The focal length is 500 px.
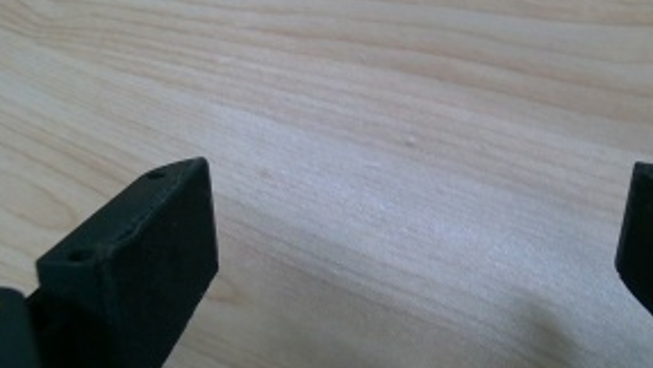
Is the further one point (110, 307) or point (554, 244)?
point (554, 244)

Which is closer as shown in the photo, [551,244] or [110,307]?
[110,307]

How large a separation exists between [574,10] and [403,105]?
0.233 feet

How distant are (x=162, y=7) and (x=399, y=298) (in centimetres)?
12.5

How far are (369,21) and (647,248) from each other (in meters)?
0.110

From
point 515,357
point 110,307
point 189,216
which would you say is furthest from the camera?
point 515,357

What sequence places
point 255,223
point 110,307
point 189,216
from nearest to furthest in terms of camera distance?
point 110,307 < point 189,216 < point 255,223

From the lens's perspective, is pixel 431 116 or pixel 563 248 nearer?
pixel 563 248

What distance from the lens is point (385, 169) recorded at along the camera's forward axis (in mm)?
134

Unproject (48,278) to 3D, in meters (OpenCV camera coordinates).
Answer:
(-0.034, 0.012, 0.064)

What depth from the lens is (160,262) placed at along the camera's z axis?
7.6cm

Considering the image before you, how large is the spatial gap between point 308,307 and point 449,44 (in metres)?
0.092

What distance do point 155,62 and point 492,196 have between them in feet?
0.361

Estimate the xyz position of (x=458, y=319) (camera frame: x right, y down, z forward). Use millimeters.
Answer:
(31, 32, 114)

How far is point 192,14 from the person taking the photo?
16.8 cm

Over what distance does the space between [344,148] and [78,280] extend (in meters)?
0.085

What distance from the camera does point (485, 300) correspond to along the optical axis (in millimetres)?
115

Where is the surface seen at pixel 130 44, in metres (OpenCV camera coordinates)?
(-0.062, -0.045, 0.163)

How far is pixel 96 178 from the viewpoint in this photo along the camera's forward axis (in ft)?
0.461

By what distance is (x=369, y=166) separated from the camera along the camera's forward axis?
135 millimetres

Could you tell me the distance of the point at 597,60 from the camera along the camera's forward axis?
14.6cm

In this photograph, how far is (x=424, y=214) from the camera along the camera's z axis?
12.7cm

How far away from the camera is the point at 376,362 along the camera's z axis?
0.365 ft
